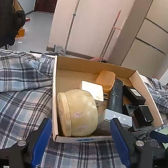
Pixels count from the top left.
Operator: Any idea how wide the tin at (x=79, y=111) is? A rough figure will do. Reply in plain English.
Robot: That'd be about 5 cm.
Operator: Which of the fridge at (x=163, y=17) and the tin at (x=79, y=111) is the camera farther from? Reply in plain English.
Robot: The farther one is the fridge.
